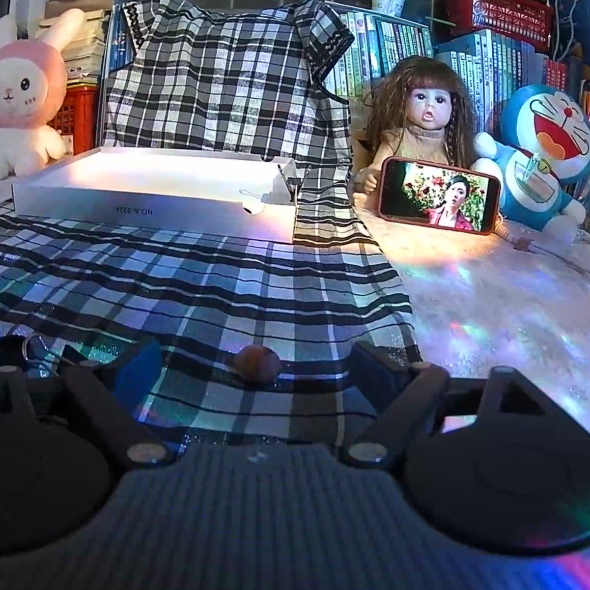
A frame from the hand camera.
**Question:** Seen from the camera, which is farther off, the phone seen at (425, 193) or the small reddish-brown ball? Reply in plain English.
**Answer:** Looks like the phone.

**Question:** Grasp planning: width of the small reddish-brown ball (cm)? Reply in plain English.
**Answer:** The small reddish-brown ball: about 2.2 centimetres.

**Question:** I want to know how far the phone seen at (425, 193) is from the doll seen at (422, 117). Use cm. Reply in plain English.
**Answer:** They're about 11.3 centimetres apart.

